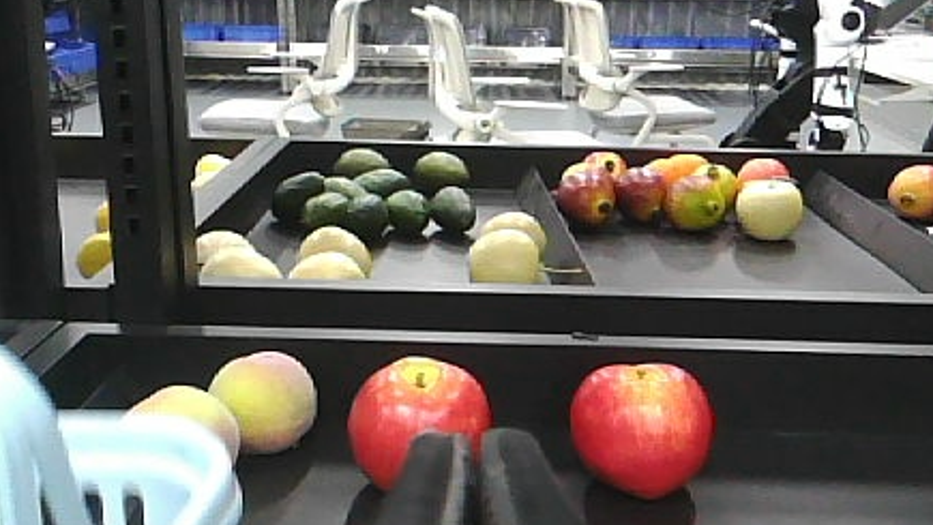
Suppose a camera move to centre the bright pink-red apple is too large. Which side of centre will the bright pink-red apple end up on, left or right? Left
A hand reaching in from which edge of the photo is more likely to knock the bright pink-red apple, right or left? Right
